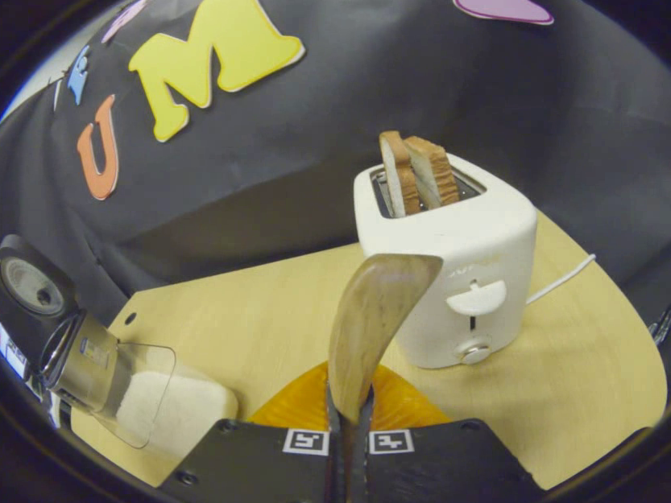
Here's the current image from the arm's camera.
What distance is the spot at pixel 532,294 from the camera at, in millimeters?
The depth is 225 mm.
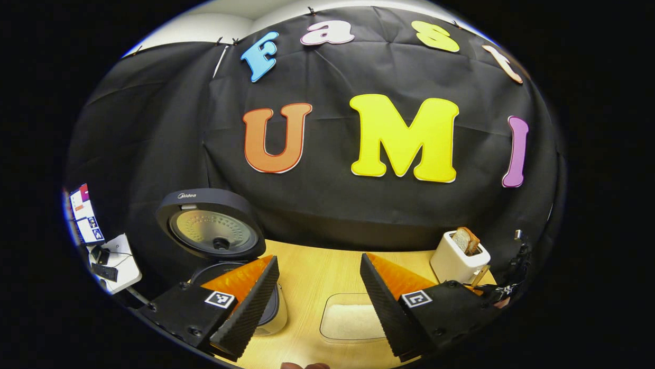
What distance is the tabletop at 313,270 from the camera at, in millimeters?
The depth is 483 mm.
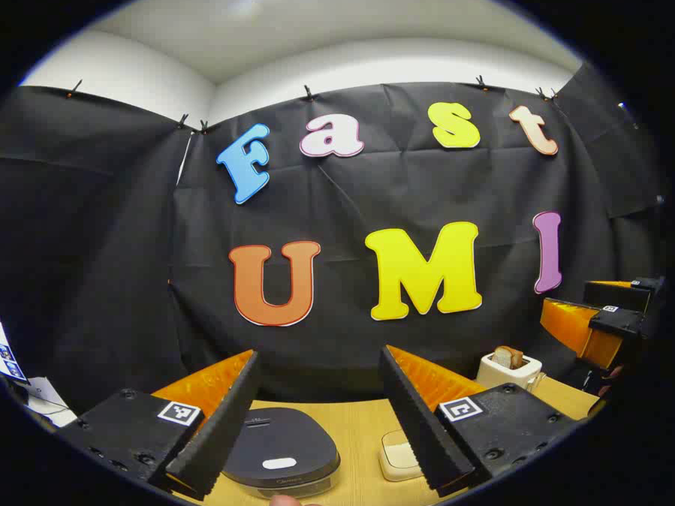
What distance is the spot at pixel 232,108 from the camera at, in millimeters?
The depth is 1194 mm.
